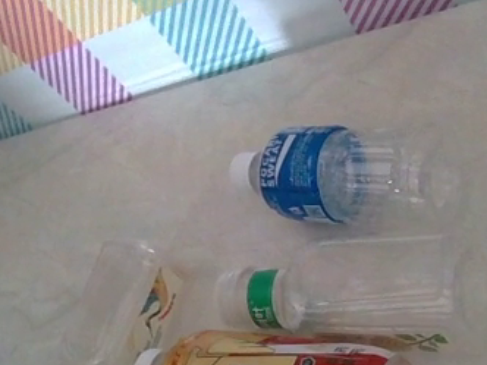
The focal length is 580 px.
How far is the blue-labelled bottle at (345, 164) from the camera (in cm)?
38.1
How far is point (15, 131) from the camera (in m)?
0.73
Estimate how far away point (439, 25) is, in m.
0.44
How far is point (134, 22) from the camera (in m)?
0.53
